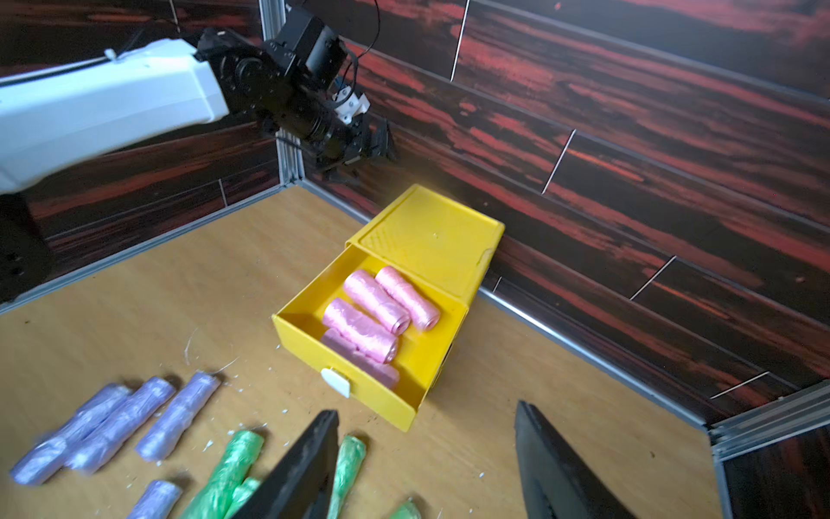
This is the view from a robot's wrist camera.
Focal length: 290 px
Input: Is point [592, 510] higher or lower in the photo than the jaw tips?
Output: Lower.
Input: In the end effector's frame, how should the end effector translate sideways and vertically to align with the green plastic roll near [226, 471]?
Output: Left 24.2 cm; down 29.2 cm.
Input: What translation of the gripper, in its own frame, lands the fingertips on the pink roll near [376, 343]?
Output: Left 5.7 cm; down 16.0 cm; forward 21.3 cm.
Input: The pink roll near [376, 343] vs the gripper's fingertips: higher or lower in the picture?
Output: Higher.
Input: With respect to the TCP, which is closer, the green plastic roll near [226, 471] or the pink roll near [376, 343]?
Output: The pink roll.
